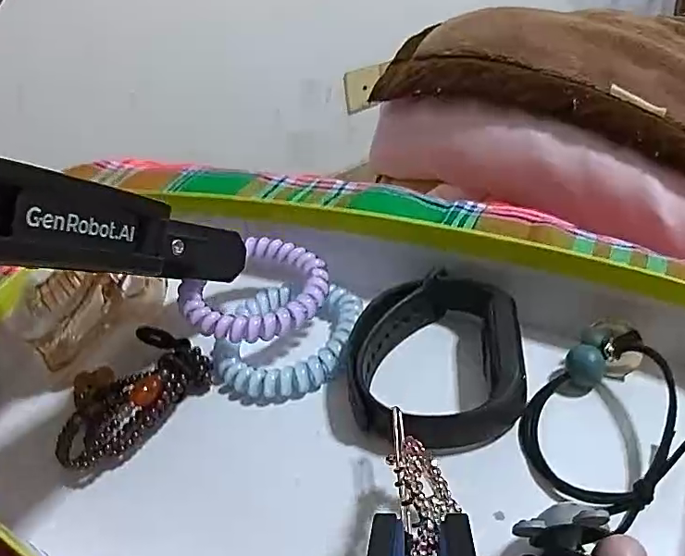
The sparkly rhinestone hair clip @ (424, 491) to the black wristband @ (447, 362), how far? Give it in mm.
62 mm
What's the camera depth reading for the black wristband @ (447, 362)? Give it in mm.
184 mm
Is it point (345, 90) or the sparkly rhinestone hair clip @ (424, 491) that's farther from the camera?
Point (345, 90)
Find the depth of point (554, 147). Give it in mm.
339 mm
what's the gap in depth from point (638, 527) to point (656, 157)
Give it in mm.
180 mm
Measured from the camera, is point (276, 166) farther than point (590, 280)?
Yes
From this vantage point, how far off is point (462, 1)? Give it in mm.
1202 mm
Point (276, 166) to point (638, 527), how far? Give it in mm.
1054 mm
